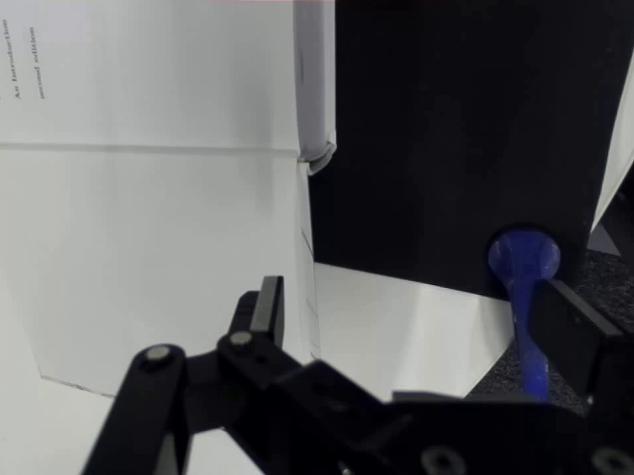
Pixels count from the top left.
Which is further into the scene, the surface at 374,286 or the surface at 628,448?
The surface at 374,286.
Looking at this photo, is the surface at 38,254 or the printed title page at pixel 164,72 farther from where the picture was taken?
The surface at 38,254.
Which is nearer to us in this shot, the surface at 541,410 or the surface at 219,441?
The surface at 541,410.
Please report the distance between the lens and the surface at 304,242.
8.3 in.
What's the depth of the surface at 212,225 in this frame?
9.1 in.
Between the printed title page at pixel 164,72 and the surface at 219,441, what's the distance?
10.1 in.
